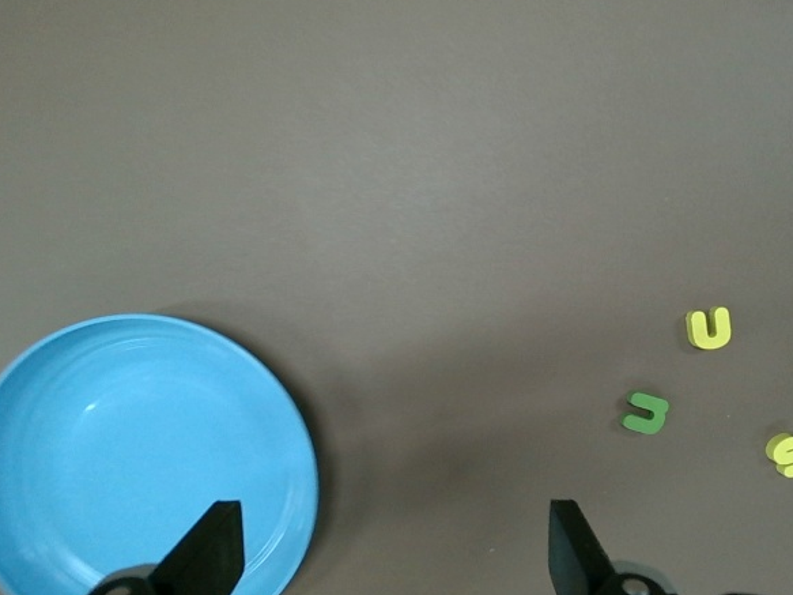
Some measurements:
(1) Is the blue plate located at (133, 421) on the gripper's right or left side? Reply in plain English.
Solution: left
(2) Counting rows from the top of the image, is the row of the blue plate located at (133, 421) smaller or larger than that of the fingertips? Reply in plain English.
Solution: The row number is smaller for the blue plate located at (133, 421).
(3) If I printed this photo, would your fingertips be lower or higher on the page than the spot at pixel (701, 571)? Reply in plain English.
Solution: In the photo, the fingertips appear higher than the spot at pixel (701, 571).
